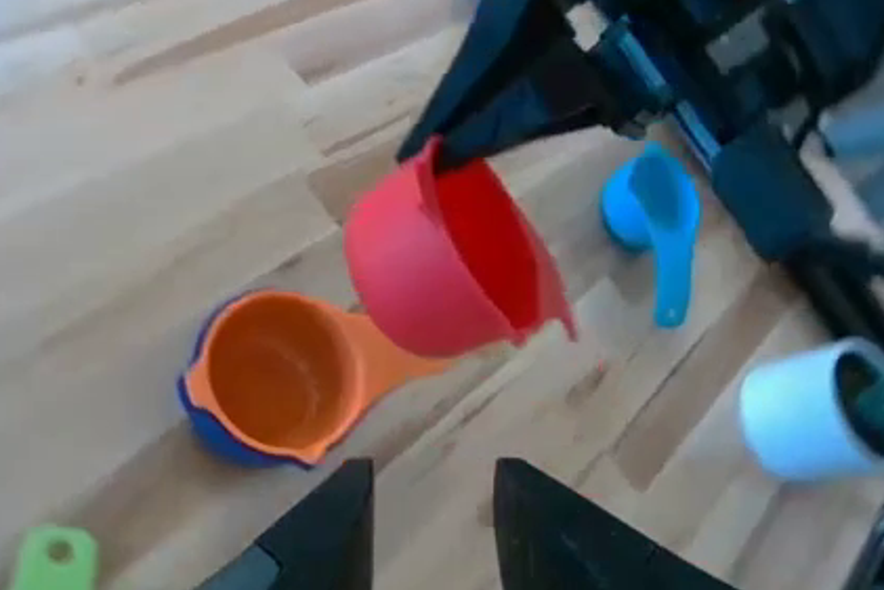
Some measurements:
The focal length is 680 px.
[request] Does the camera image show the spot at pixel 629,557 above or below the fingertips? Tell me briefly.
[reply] In the camera image, the spot at pixel 629,557 is below the fingertips.
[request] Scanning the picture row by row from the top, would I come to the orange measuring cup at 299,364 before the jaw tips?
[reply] Yes.
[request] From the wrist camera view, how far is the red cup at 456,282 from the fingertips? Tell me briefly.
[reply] About 11.6 cm.
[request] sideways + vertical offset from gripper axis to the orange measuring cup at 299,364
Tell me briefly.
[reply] You'd move 5.6 cm to the left and 6.8 cm down.
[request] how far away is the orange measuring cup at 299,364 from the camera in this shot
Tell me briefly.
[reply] About 37.4 cm from the camera.
